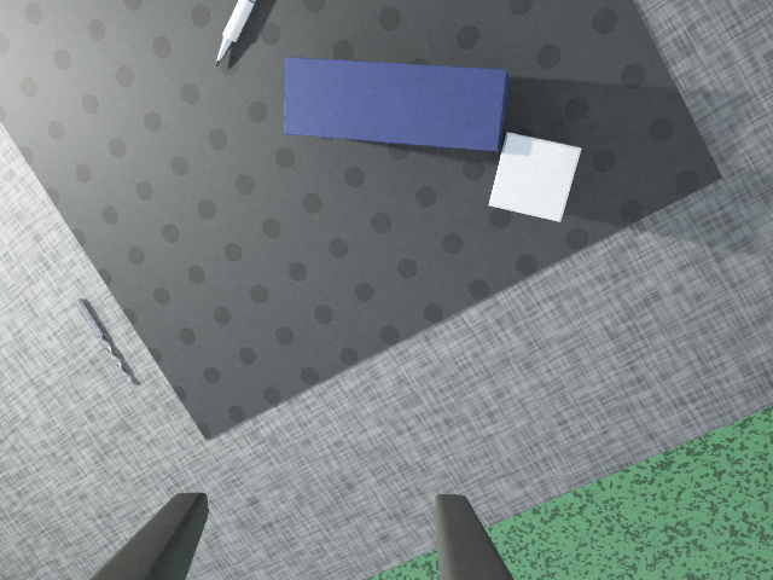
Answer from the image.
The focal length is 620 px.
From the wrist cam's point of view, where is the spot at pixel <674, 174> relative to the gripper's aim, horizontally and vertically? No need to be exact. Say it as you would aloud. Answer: right: seventeen centimetres; up: four centimetres
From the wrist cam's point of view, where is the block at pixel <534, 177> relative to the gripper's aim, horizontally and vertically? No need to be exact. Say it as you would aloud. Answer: right: nine centimetres; up: four centimetres
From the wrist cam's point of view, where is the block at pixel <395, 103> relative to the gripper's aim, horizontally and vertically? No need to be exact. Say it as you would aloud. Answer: right: two centimetres; up: seven centimetres
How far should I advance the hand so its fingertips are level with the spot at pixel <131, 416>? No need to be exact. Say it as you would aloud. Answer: twenty-eight centimetres
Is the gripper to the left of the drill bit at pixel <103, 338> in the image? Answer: no
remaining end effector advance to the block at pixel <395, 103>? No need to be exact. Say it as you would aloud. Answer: twenty-one centimetres
